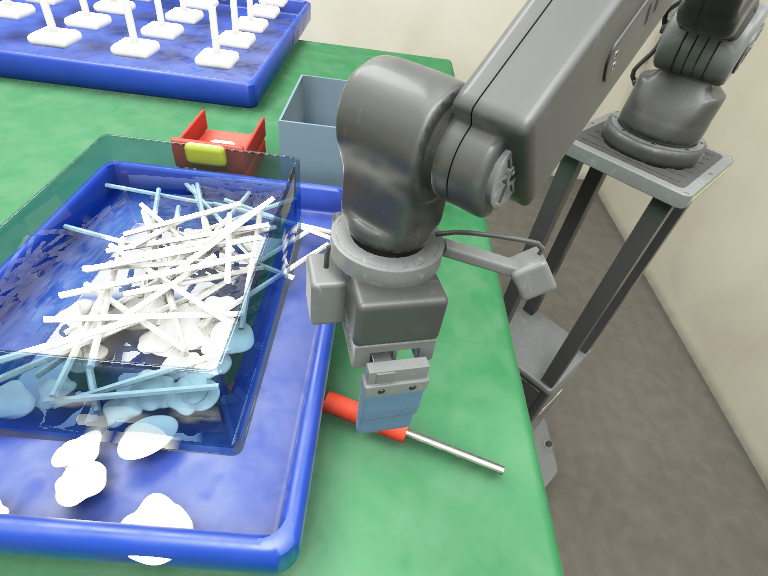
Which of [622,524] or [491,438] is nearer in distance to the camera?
[491,438]

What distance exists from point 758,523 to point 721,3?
4.479 ft

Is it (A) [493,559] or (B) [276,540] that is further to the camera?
(A) [493,559]

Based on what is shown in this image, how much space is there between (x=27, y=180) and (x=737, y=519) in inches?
68.50

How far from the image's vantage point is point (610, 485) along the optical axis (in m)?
1.222

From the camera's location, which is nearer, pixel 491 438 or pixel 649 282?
pixel 491 438

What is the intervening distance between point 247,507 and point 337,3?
7.043ft

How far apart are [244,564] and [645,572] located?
1170mm

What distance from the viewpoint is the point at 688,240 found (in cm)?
168.2

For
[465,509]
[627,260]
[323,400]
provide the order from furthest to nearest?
[627,260]
[323,400]
[465,509]

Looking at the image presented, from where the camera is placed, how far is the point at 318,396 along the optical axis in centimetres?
38.0

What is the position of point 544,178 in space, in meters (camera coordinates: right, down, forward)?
(0.078, -0.054, 0.218)

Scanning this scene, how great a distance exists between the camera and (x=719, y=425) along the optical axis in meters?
1.405

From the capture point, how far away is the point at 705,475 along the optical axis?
1275 mm

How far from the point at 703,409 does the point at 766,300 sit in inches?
15.31

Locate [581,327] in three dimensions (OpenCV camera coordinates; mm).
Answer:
(334, 67, 753)

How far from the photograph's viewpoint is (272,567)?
1.009 ft

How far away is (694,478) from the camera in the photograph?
1.265m

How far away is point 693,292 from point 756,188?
0.400 m

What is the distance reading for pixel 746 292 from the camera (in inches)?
55.28

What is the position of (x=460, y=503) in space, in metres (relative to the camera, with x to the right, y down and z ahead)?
(0.065, 0.182, 0.376)

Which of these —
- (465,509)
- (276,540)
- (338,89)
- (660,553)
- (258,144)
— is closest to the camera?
(276,540)

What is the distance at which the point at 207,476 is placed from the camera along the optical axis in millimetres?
360
